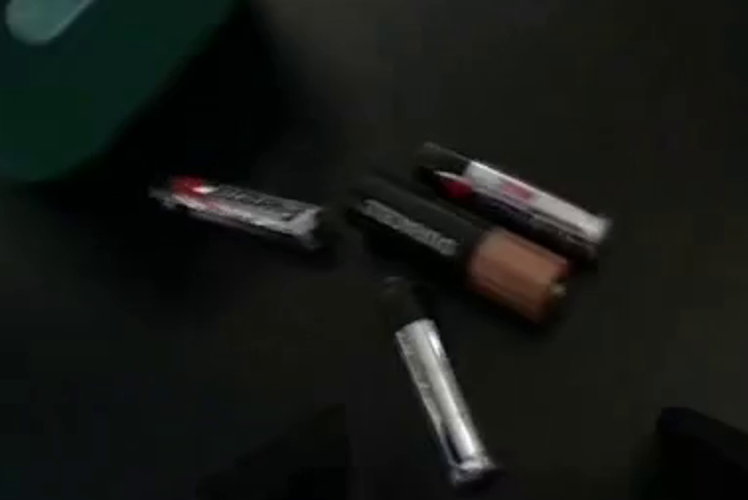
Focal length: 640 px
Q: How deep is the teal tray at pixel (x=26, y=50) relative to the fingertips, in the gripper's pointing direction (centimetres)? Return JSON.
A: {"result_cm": 4.6}
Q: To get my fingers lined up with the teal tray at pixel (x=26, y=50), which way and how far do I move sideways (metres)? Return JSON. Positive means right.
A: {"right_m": -0.097}
